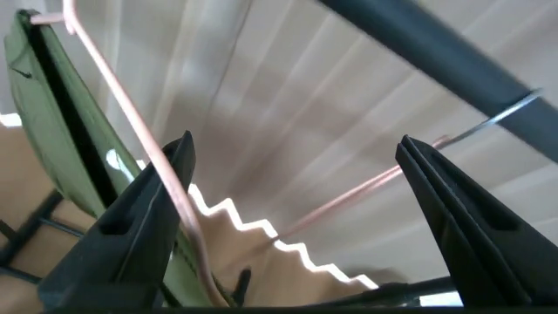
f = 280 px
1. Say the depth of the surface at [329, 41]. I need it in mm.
523 mm
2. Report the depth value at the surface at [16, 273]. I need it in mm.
736 mm
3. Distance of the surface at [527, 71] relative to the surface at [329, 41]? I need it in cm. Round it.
35 cm
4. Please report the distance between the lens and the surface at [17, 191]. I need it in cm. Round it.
81 cm
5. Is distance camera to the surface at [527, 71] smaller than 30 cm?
No
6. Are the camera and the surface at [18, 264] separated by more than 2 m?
No
